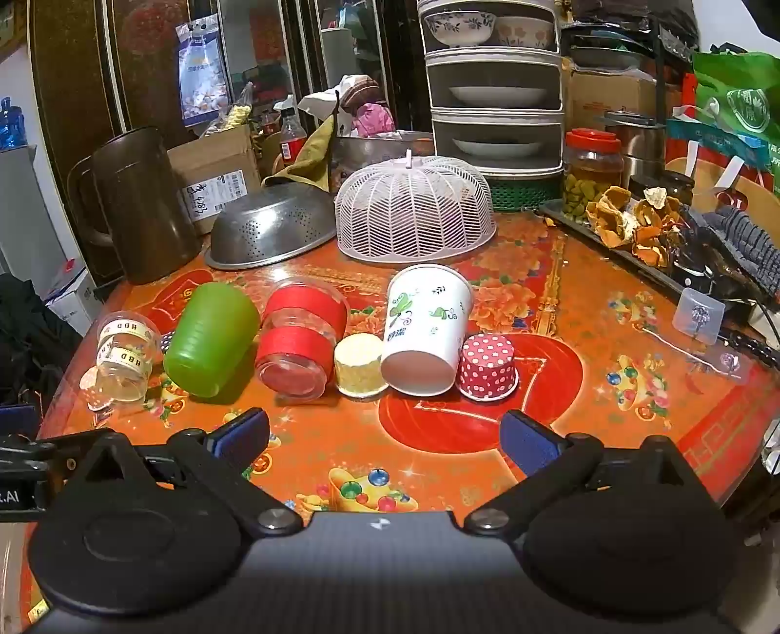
Q1. A crop window is centered on the white paper cup at [429, 298]. To re-center it on the brown jug at [152, 236], which way should it slide, left or right?
A1. left

Q2. If the green plastic cup at [218, 326] tows the white paper cup at [429, 298] behind it, which way is the pair heading in the image, left or right?
A2. left

Q3. Viewing this photo on a small screen that starts at the top and scrolls down, which of the green plastic cup at [218, 326] or the steel colander at [277, 223] comes into view last?
A3. the green plastic cup

Q4. If a marble started at the brown jug at [152, 236] and rolled straight toward the right edge of the photo, would it cross the photo's centre line?
A4. yes

